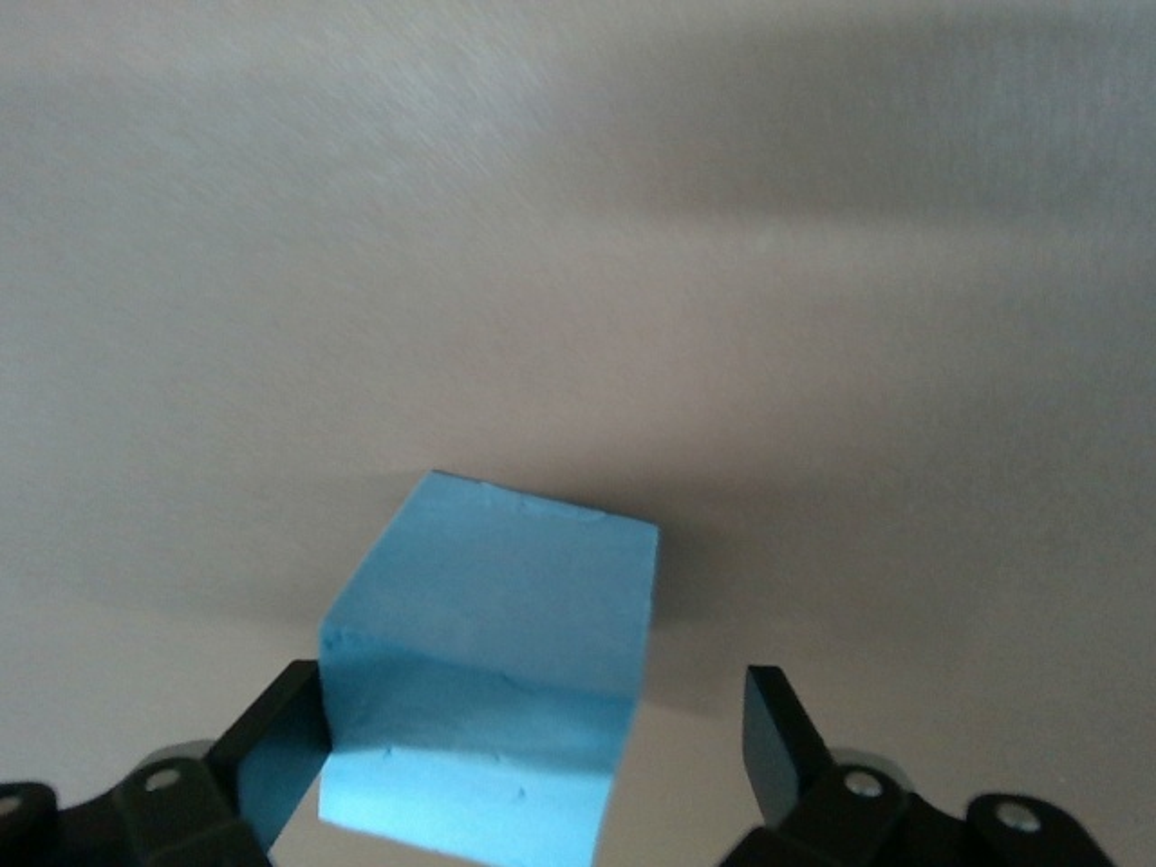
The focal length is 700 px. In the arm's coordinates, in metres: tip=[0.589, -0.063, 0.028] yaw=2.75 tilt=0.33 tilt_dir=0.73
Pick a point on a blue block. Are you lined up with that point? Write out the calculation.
Blue block: pixel (492, 678)
Spot straight below the gripper: (539, 705)
Offset right in the image ~ -0.001 m
Offset up in the image ~ 0.034 m
Image right, in the arm's axes = (cos(yaw), sin(yaw)) = (cos(2.75), sin(2.75)) = (-0.924, 0.382)
Image up, in the arm's axes = (-sin(yaw), cos(yaw)) = (-0.382, -0.924)
Move = offset right * image right + offset up * image up = -0.001 * (-0.924, 0.382) + 0.034 * (-0.382, -0.924) = (-0.012, -0.032) m
New position = tip + move = (0.589, -0.063) + (-0.012, -0.032) = (0.577, -0.095) m
Length of the move = sqrt((-0.012)**2 + (-0.032)**2) = 0.034 m
Lined up (within 0.02 m)? 0.034 >= 0.02, so no
